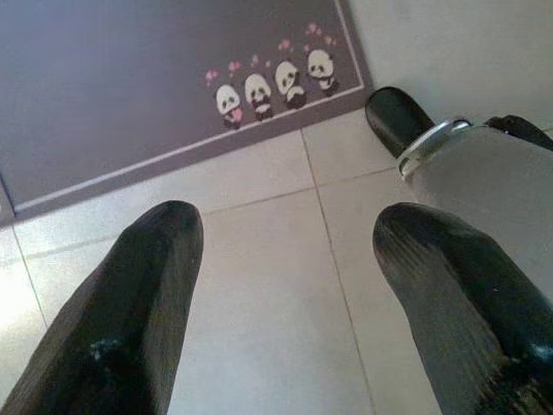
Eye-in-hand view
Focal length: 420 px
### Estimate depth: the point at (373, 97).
It's about 59.1 cm away.

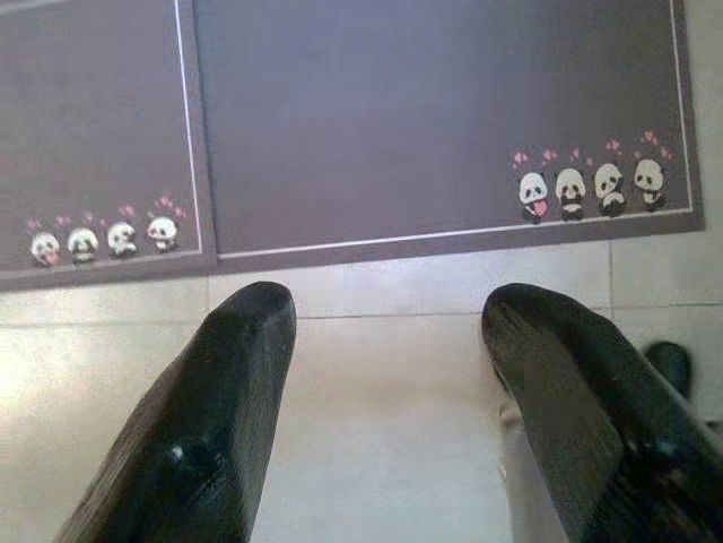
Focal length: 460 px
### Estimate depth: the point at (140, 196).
It's about 66.8 cm away.

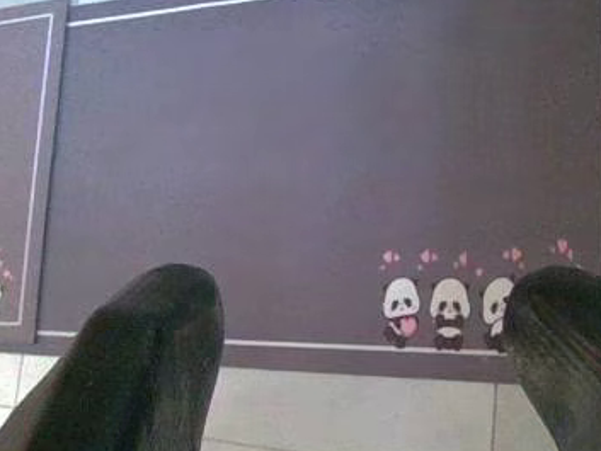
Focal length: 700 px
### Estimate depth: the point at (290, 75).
It's about 77.2 cm away.

